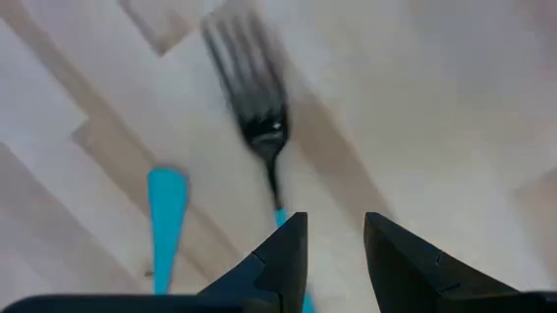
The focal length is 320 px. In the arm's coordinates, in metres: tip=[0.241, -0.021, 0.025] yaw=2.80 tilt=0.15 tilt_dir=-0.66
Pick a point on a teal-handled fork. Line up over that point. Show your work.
Teal-handled fork: at (257, 108)
Spot straight below the gripper: (347, 191)
Error right in the picture ≈ -0.037 m
Error up in the picture ≈ 0.037 m
Picture right, in the arm's axes = (cos(yaw), sin(yaw)) = (cos(2.80), sin(2.80)) = (-0.942, 0.335)
Picture up, in the arm's axes = (-sin(yaw), cos(yaw)) = (-0.335, -0.942)
Move = error right × picture right + error up × picture up = -0.037 × (-0.942, 0.335) + 0.037 × (-0.335, -0.942) = (0.022, -0.047) m
Goal = tip + move = (0.241, -0.021) + (0.022, -0.047) = (0.263, -0.068) m
Length of the move = √(0.022² + (-0.047)²) = 0.052 m
Lined up to begin with (within 0.02 m)? 0.052 ≥ 0.02, so no
